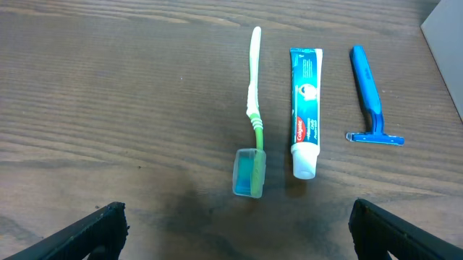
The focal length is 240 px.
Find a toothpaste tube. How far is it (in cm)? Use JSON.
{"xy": [306, 57], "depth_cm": 23.3}
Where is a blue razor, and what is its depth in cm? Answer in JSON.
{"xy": [375, 136], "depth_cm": 19.3}
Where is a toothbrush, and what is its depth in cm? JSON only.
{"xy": [253, 113], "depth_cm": 21.2}
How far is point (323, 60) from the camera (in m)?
0.246
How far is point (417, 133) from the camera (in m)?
0.203
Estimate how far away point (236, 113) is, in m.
0.216
